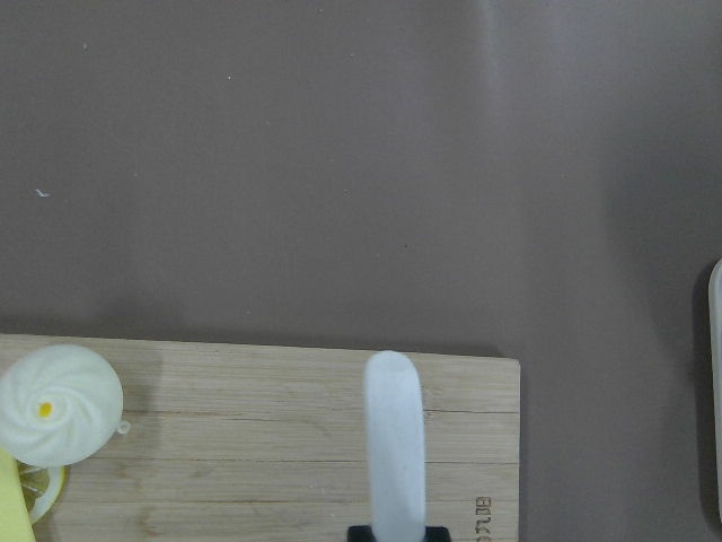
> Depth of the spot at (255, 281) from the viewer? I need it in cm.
About 32 cm from the camera.
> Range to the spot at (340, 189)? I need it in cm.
Somewhere near 34 cm.
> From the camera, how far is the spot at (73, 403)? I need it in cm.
Looks like 25 cm.
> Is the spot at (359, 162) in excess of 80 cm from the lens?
nope
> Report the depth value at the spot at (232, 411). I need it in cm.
Maybe 30 cm.
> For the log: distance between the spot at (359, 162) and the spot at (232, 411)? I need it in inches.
About 7 in apart.
